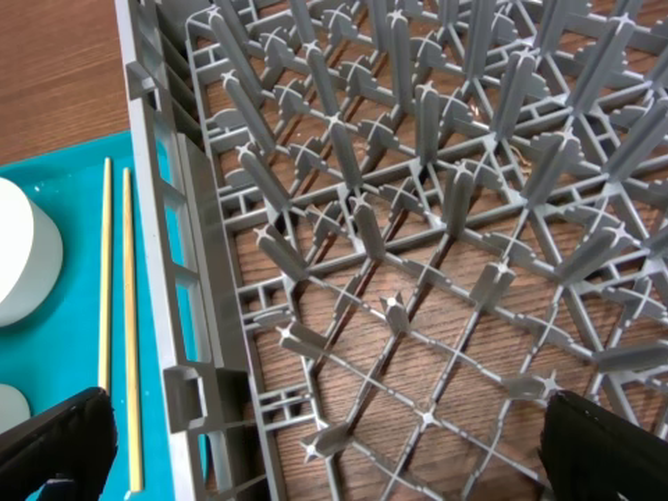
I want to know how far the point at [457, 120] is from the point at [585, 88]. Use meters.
I get 0.080 m.

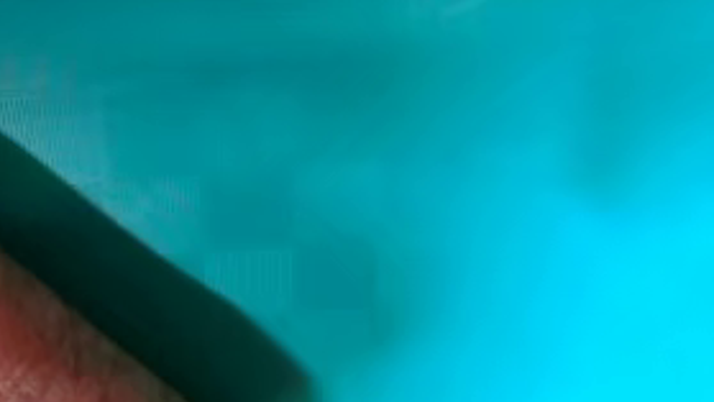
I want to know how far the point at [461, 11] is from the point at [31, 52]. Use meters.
I get 0.054 m.

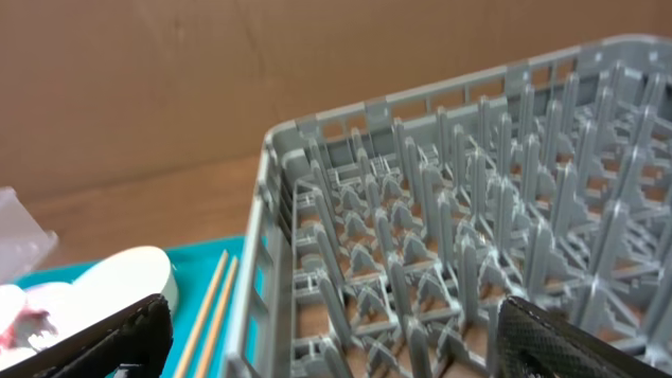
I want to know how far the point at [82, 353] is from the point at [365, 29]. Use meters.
I get 0.565 m.

